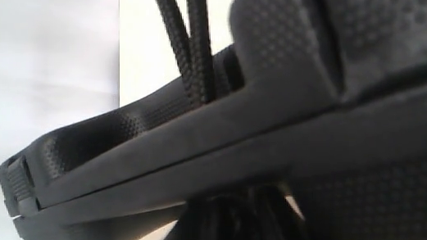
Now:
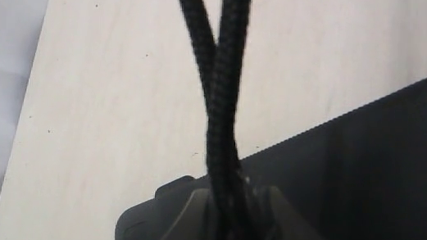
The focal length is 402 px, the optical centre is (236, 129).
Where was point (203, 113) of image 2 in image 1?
hidden
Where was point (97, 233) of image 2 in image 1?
hidden
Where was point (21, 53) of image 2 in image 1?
[111, 77]
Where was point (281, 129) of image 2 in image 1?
hidden
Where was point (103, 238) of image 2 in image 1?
hidden
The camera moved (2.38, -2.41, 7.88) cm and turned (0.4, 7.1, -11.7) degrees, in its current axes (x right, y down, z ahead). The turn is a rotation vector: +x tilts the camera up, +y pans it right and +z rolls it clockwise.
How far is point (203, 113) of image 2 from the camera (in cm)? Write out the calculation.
Match in image 1: hidden, so can't triangulate
Depth ~ 29.2 cm
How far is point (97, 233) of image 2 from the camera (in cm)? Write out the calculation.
Match in image 1: hidden, so can't triangulate
Depth ~ 33.8 cm
